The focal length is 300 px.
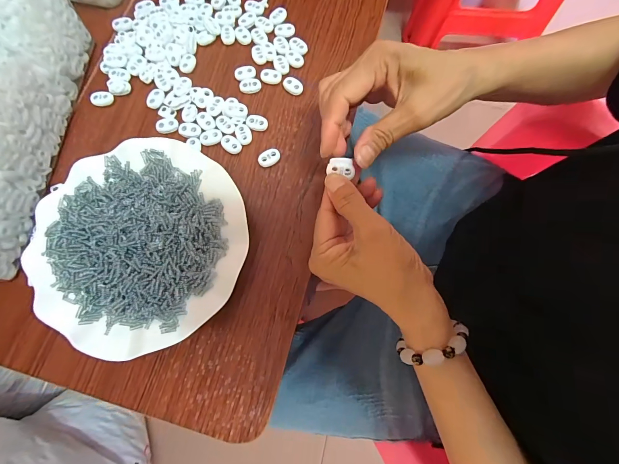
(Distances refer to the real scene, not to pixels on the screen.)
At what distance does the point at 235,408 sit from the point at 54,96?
34.1cm

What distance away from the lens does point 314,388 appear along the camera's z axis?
1.213 ft

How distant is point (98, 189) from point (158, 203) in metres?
0.057

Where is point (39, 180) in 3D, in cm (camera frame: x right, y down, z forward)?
(-25.8, -4.9, 29.1)

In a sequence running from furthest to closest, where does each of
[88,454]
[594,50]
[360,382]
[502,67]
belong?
[88,454]
[360,382]
[594,50]
[502,67]

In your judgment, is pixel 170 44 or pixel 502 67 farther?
pixel 170 44

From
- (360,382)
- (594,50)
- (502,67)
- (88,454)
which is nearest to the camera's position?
(502,67)

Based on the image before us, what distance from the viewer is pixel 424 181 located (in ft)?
1.419

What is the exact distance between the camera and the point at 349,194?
0.733 feet

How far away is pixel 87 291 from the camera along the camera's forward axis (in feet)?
0.833

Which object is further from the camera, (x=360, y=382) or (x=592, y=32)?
(x=360, y=382)

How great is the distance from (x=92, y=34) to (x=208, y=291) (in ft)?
1.068

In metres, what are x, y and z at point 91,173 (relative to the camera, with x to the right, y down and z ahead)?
(-0.202, -0.054, 0.281)

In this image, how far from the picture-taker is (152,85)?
1.069 feet

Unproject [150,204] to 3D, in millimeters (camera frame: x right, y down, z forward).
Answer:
(-145, -25, 277)

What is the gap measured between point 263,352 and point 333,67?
30.2 centimetres

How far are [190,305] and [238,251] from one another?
59 millimetres

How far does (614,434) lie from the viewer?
26.8cm

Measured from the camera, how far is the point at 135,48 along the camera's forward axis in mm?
329

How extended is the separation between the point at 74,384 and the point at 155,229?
0.147 metres

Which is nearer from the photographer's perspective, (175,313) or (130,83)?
(175,313)

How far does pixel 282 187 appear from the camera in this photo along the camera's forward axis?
0.983 ft

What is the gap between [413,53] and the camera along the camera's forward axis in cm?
21.5
